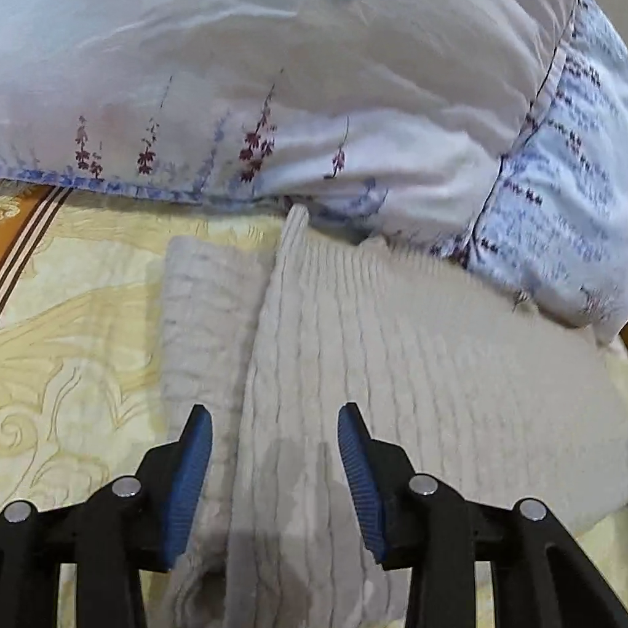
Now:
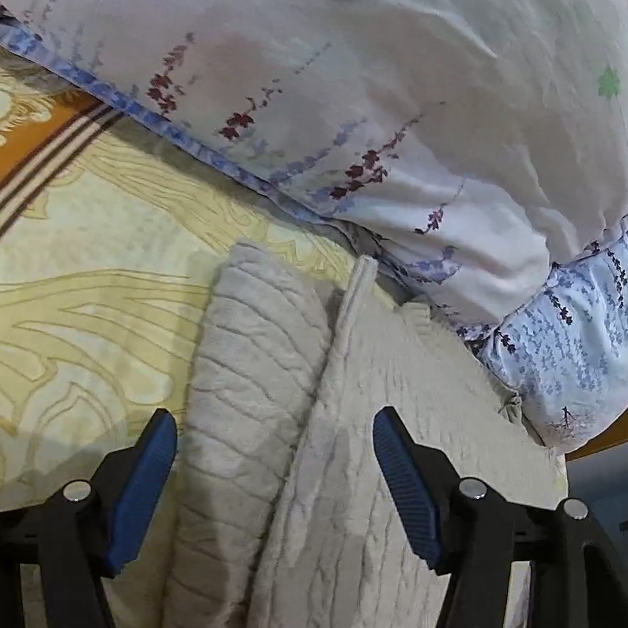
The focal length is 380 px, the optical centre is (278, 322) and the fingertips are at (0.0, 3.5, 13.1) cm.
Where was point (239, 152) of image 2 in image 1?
[160, 179]
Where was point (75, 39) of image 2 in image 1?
[13, 152]
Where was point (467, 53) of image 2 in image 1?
[273, 25]
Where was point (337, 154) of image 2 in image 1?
[224, 148]
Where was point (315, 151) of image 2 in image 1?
[207, 152]
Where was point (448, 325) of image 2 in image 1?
[416, 249]
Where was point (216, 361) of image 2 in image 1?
[171, 325]
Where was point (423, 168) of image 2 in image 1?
[302, 126]
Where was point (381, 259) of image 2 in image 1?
[325, 215]
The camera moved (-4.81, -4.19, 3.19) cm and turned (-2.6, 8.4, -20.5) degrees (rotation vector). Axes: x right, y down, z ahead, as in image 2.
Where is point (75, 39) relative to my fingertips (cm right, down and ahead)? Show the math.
Same point in image 1: (13, 152)
Lens distortion: too large to triangulate
Estimated depth ≈ 11.2 cm
Right of the camera ≈ -8.8 cm
Down from the camera ≈ -12.3 cm
Offset = (right, down, depth) − fingertips = (-8.8, -12.3, 11.2) − (0.0, 3.5, 13.1) = (-8.8, -15.8, -1.9) cm
Between the fingers? no
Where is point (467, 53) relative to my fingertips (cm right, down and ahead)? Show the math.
Same point in image 1: (273, 25)
Lens distortion: too large to triangulate
Estimated depth ≈ 11.3 cm
Right of the camera ≈ 7.9 cm
Down from the camera ≈ -11.2 cm
Offset = (right, down, depth) − fingertips = (7.9, -11.2, 11.3) − (0.0, 3.5, 13.1) = (7.9, -14.7, -1.8) cm
Between the fingers? no
